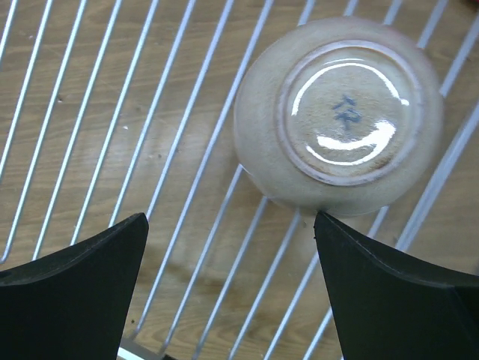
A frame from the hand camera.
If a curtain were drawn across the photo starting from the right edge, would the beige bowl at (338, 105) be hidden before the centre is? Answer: yes
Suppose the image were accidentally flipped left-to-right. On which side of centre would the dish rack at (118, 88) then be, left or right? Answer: right
